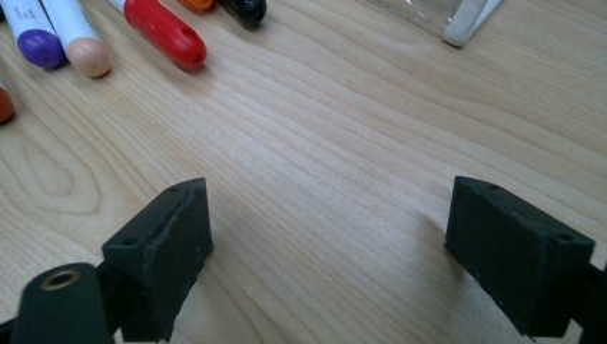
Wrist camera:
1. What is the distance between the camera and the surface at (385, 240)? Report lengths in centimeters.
Its depth is about 10.3 cm.
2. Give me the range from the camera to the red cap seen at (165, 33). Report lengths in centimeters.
The depth is 13.3 cm.
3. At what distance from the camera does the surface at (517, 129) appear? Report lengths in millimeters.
Close to 125 mm.
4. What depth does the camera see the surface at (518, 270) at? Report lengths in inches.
Approximately 2.5 in.
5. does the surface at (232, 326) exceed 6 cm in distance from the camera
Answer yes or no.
Yes.
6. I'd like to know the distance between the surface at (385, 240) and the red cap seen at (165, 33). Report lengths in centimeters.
Approximately 12.3 cm.
